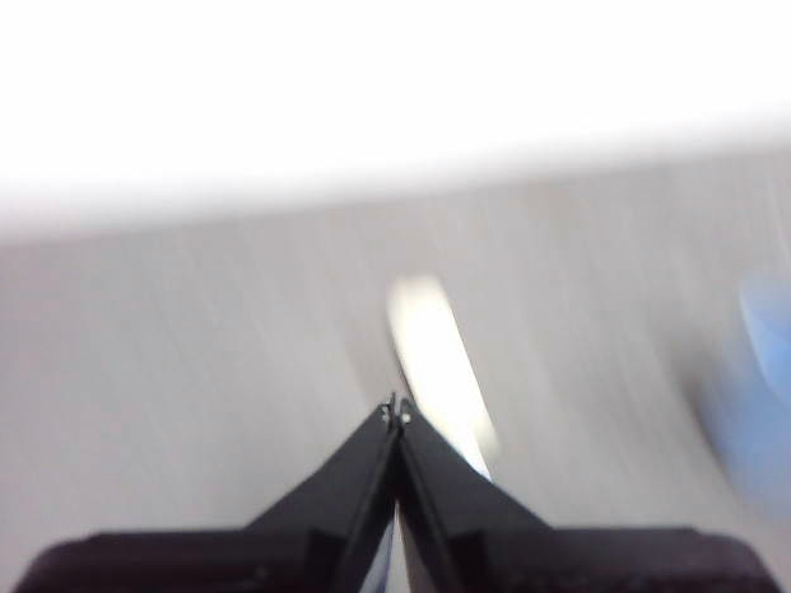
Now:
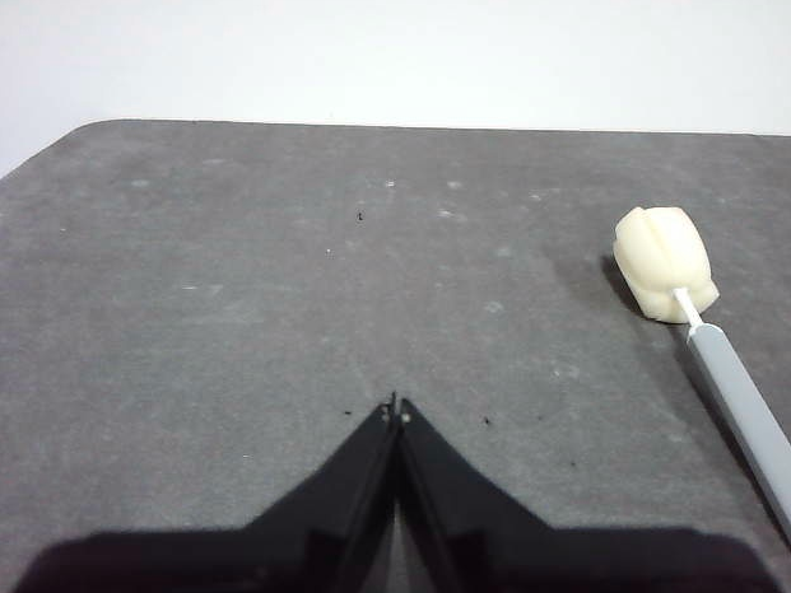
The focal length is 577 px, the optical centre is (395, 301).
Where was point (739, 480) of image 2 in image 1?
hidden
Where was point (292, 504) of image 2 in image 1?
on the gripper
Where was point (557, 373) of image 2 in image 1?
hidden
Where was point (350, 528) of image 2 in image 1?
on the gripper
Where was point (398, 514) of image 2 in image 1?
on the gripper
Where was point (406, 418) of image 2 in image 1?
on the gripper
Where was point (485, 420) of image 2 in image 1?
hidden
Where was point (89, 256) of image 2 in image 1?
out of view
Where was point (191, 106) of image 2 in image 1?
out of view
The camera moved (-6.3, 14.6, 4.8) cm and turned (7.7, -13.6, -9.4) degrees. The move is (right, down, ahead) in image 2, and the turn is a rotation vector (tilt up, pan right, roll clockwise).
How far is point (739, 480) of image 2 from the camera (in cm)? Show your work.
Match in image 1: hidden, so can't triangulate
Estimated depth ≈ 27.3 cm
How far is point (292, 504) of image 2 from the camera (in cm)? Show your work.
Match in image 1: it moves with the camera, so can't triangulate
Estimated depth ≈ 8.6 cm
